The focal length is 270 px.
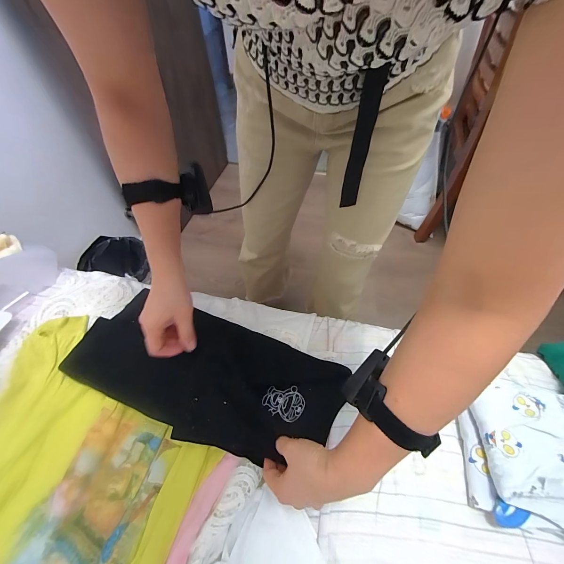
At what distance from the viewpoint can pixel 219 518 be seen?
0.32 metres

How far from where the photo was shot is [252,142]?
0.50m

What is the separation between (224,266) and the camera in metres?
1.26

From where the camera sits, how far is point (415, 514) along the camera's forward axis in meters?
0.34

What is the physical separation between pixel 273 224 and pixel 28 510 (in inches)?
23.64

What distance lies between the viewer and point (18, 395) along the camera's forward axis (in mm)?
395

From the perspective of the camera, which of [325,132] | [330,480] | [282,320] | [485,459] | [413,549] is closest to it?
[330,480]

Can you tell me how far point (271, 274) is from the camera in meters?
0.85

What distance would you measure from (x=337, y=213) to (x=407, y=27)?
1.224 feet

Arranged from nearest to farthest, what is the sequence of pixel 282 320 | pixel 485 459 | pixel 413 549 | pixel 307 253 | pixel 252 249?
1. pixel 413 549
2. pixel 485 459
3. pixel 282 320
4. pixel 252 249
5. pixel 307 253

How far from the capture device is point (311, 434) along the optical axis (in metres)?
0.38

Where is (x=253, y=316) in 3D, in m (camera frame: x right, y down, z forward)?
(-0.055, 0.066, 0.515)

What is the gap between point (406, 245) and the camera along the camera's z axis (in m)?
1.31

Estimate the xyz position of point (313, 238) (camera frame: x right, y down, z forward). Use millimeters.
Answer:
(151, -206, 1258)

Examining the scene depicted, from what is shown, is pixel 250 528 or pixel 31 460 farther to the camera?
pixel 31 460

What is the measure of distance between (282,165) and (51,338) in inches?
19.81

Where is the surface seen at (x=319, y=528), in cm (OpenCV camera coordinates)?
(4.8, 31.0, 33.3)

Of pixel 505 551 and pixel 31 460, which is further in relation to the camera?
pixel 31 460

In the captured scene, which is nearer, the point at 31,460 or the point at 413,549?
the point at 413,549

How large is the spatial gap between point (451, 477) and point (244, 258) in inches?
24.76

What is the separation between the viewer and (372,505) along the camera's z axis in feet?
1.14

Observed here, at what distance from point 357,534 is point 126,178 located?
0.53 m

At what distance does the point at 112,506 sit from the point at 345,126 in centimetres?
61.7
